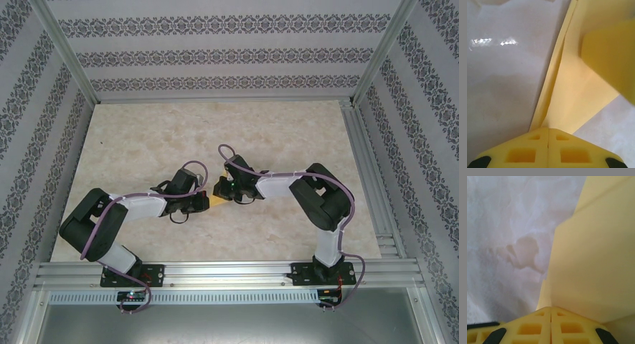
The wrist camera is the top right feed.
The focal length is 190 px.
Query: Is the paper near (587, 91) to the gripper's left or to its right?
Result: For the paper near (587, 91), it's right.
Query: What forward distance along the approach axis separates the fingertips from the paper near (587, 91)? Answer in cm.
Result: The paper near (587, 91) is 2.2 centimeters ahead.
